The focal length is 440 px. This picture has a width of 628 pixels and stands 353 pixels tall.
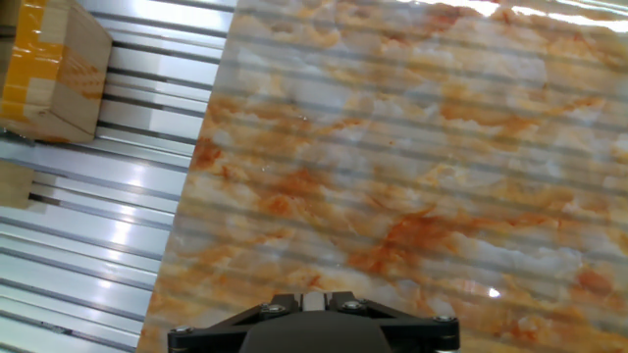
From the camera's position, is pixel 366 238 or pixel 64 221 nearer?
pixel 366 238

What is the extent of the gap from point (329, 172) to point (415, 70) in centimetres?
18.0

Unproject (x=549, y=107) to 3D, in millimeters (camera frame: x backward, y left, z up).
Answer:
(-569, -296, 97)

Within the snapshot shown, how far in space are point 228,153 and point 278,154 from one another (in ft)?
0.23

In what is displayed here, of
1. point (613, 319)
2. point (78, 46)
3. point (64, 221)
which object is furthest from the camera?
point (64, 221)

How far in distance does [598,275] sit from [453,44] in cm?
33.9

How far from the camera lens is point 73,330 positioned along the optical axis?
0.58 m

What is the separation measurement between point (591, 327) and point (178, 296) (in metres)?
0.51

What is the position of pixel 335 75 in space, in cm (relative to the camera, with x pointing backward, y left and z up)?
(-60.7, -2.4, 14.8)

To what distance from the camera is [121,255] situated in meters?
0.59

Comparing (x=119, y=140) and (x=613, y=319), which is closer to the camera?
(x=613, y=319)

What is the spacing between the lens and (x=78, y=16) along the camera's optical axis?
1.826 feet

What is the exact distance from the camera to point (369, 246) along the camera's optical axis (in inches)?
22.12

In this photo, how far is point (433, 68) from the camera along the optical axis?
23.40 inches

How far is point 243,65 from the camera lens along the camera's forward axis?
624 mm

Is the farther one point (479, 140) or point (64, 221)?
point (64, 221)

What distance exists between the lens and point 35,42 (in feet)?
1.72

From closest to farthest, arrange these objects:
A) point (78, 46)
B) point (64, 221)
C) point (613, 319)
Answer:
point (613, 319)
point (78, 46)
point (64, 221)

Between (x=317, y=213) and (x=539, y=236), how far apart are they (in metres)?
0.27

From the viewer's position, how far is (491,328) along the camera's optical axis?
530 mm

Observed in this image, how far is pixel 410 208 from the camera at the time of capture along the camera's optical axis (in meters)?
0.56

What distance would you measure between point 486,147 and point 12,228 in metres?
0.65

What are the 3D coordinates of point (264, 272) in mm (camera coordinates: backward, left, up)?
(-571, 69, -115)
